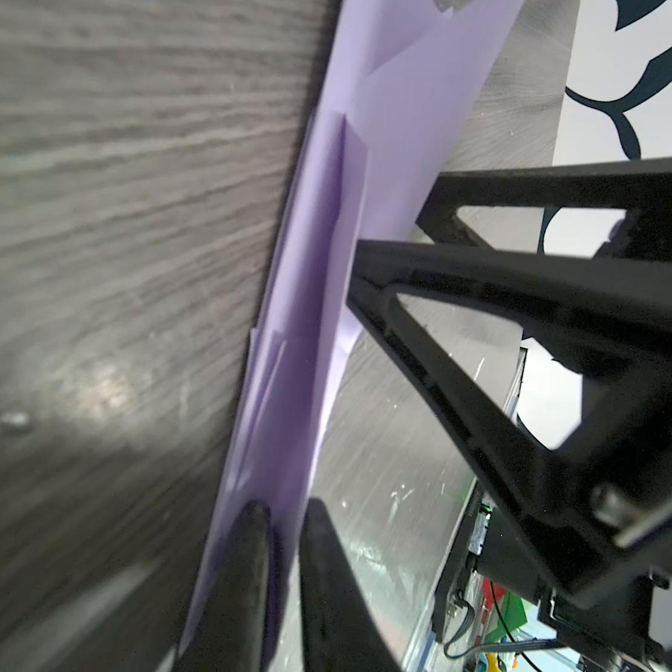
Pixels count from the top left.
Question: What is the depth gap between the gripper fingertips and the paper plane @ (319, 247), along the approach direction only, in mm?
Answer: It's 27mm.

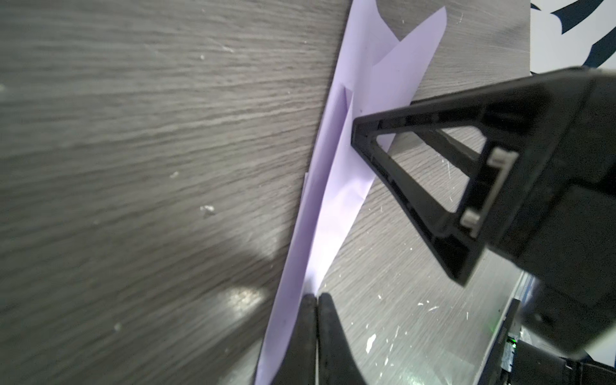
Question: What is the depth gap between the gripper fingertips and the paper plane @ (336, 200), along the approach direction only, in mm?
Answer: It's 37mm.

